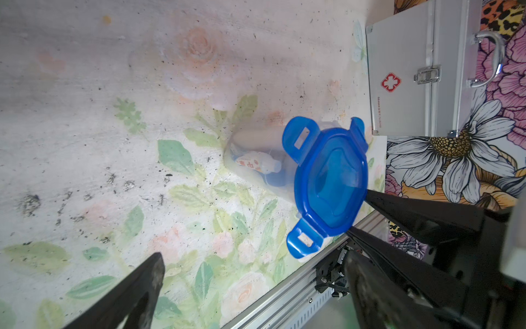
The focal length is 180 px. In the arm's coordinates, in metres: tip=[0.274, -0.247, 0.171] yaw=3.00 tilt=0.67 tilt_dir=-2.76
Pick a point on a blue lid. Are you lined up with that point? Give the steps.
Blue lid: at (327, 152)
Where the gripper would land, going straight down: (183, 185)
Error right in the picture ≈ 0.086 m
Error up in the picture ≈ 0.046 m
Picture right, in the arm's axes = (cos(yaw), sin(yaw)) = (cos(3.00), sin(3.00)) = (-0.990, 0.141)
Picture up, in the arm's axes = (-sin(yaw), cos(yaw)) = (-0.141, -0.990)
Move = error right × picture right + error up × picture up = 0.086 × (-0.990, 0.141) + 0.046 × (-0.141, -0.990) = (-0.092, -0.033) m
New position = tip + move = (0.274, -0.247) + (-0.092, -0.033) = (0.182, -0.280) m
Length of the move = √((-0.092)² + (-0.033)²) = 0.098 m
Lined up (within 0.02 m)? 0.098 ≥ 0.02, so no
